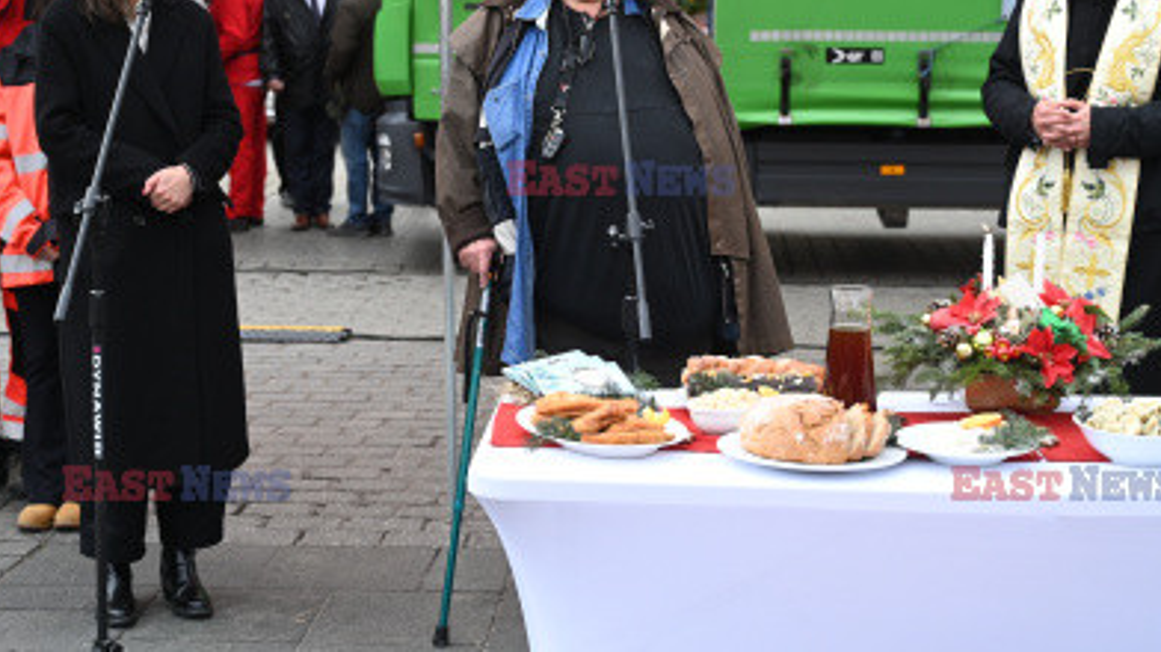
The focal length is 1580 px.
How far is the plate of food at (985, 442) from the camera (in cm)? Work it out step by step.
Endpoints: (905, 450), (1047, 427)
Physical size ≈ 26.1 cm
Size in the image = √((1047 - 905)² + (450 - 427)²) = 144 px
Depth = focal length · physical size / size in the image = 1580 · 26.1 / 144 = 286.4 cm
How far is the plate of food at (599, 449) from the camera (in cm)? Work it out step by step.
Endpoints: (520, 427), (688, 430)
Physical size ≈ 31.4 cm
Size in the image = √((688 - 520)² + (430 - 427)²) = 168 px
Depth = focal length · physical size / size in the image = 1580 · 31.4 / 168 = 295.3 cm
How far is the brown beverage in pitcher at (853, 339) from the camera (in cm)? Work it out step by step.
Endpoints: (850, 285), (850, 405)
Physical size ≈ 23.7 cm
Size in the image = 405 - 285 = 120 px
Depth = focal length · physical size / size in the image = 1580 · 23.7 / 120 = 312.1 cm
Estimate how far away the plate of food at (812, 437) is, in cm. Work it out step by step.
Endpoints: (717, 442), (906, 452)
Physical size ≈ 33.7 cm
Size in the image = √((906 - 717)² + (452 - 442)²) = 189 px
Depth = focal length · physical size / size in the image = 1580 · 33.7 / 189 = 281.7 cm
